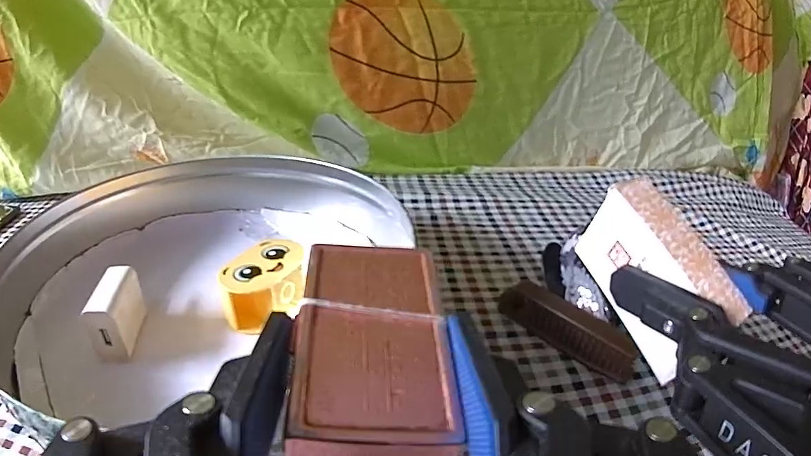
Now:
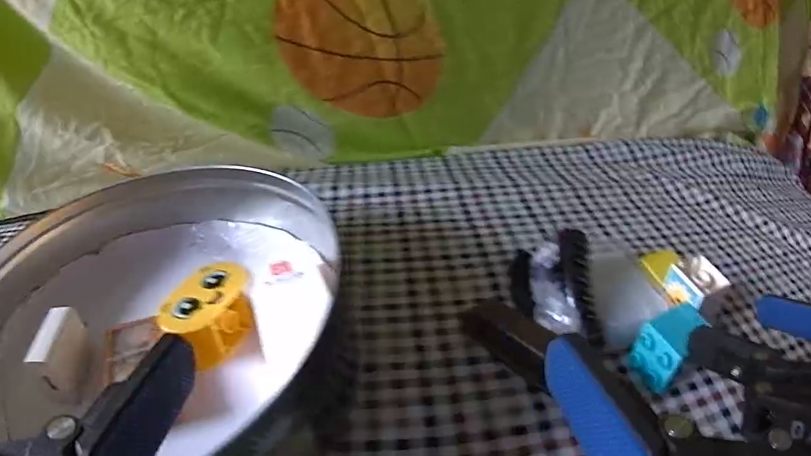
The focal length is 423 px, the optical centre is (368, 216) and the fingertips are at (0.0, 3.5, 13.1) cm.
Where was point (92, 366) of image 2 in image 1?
[145, 325]
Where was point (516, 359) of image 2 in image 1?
[549, 332]
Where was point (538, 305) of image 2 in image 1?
[569, 287]
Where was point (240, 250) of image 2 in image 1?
[289, 236]
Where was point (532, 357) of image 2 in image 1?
[568, 329]
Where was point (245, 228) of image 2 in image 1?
[293, 217]
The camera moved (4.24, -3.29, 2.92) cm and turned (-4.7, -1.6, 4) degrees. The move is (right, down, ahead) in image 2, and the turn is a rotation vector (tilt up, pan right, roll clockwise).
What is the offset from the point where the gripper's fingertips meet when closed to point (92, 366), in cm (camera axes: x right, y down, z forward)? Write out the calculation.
Same point in image 1: (145, 325)
Lens distortion: too large to triangulate
Depth ≈ 21.0 cm
Right of the camera ≈ -17.2 cm
Down from the camera ≈ 9.3 cm
From the fingertips = (right, down, depth) - fingertips = (-17.2, 9.3, 21.0) - (0.0, 3.5, 13.1) = (-17.2, 5.8, 7.9) cm
Would closing now pinch that exact spot? no
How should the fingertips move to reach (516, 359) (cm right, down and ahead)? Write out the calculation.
Same point in image 1: (549, 332)
Lens distortion: noticeable, but triangulation still works here
With the camera's turn undone = (549, 332) rotated by (4.7, 1.6, -4) degrees = (566, 284)
Shift in y = 284 - 359 = -75 px
Pixels from centre = 284 - 216 = 68 px
Depth = (focal length · move down - pixels from centre · move ahead) / shift = (423 · (-3.29) - 68 · 2.92) / (-75) = (-1391.67 - 198.56) / (-75) = -1590.23 / (-75) = 21.2 cm
Right of the camera ≈ 8.1 cm
Down from the camera ≈ 7.8 cm
From the fingertips = (right, down, depth) - fingertips = (8.1, 7.8, 21.2) - (0.0, 3.5, 13.1) = (8.1, 4.3, 8.1) cm
Would closing now pinch that exact spot? no
